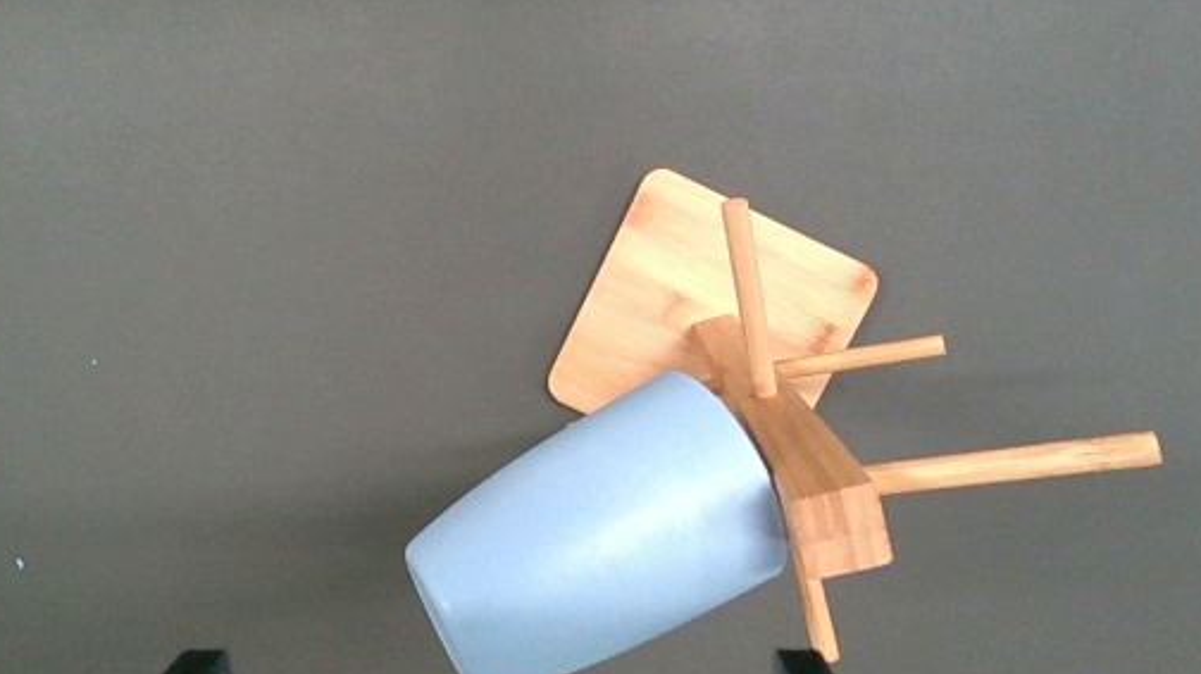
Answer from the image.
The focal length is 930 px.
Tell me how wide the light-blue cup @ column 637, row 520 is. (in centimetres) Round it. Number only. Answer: 7
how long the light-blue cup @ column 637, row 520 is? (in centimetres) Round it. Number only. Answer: 11
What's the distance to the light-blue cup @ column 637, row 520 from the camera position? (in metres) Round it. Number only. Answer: 0.28
